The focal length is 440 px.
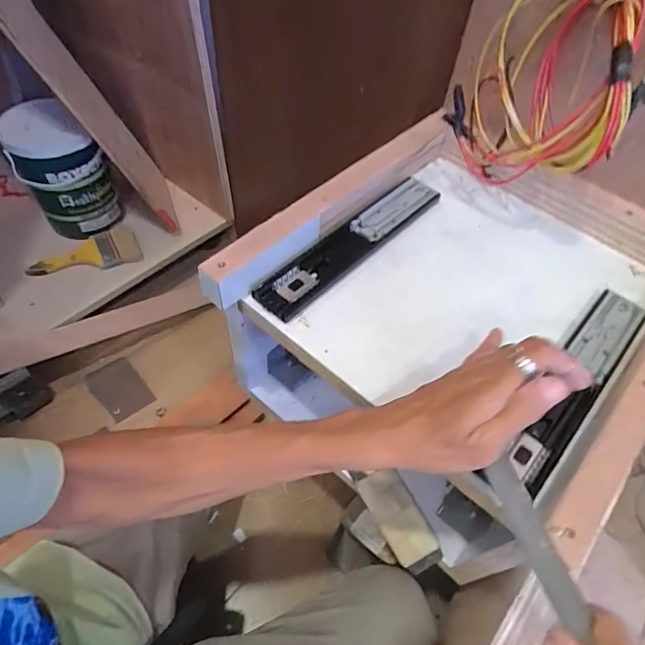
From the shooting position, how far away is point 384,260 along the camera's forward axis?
457 millimetres

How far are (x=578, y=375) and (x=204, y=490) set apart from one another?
27.1 centimetres

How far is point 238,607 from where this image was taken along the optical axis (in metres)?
0.651

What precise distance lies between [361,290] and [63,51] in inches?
32.96

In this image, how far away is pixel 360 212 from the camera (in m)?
0.488

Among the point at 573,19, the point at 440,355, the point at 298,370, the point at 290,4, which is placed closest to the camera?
the point at 440,355

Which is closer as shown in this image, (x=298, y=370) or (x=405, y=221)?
(x=405, y=221)

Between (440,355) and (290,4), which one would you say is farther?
(290,4)

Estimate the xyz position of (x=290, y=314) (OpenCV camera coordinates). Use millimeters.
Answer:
(-29, -5, 401)

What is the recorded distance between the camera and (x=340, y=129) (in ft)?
3.498

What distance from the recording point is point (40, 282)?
95.7 cm

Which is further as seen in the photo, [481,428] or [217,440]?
[217,440]

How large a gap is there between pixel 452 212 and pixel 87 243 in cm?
85.8

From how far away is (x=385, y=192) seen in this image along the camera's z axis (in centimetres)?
50.9

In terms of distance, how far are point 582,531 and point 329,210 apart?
34.6 centimetres

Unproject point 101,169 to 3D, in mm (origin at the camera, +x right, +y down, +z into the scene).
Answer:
(-463, -315, 954)

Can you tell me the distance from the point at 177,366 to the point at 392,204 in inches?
26.89

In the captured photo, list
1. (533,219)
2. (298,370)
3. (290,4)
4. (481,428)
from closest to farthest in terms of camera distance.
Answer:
1. (481,428)
2. (533,219)
3. (298,370)
4. (290,4)

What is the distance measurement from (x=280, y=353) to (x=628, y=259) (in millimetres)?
402

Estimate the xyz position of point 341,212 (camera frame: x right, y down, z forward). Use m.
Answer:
(0.020, -0.112, 0.473)

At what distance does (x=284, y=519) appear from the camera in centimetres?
76.4

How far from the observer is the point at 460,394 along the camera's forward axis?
0.937 feet

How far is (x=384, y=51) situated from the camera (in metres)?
0.979
